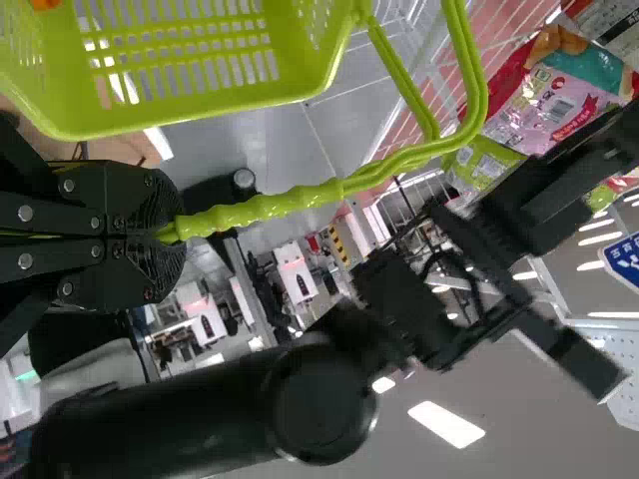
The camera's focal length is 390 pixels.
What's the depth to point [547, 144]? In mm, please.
415 millimetres
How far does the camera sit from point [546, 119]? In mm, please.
383 millimetres
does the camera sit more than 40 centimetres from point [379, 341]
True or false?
false
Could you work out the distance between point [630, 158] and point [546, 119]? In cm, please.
19.1 centimetres
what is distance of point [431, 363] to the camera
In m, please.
0.280 metres
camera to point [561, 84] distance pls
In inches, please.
13.9 inches
